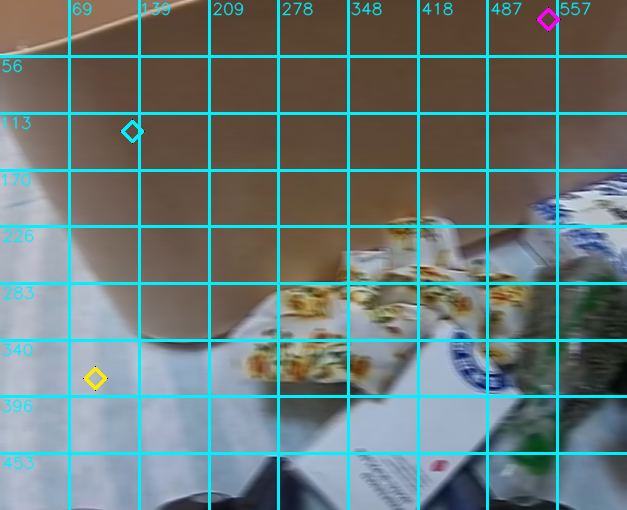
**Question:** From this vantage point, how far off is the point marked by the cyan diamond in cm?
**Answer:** 12.9

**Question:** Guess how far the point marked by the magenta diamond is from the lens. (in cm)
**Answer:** 14.5

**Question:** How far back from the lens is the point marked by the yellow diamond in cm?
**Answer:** 18.7

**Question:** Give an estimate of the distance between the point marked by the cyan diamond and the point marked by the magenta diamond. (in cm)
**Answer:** 11.1

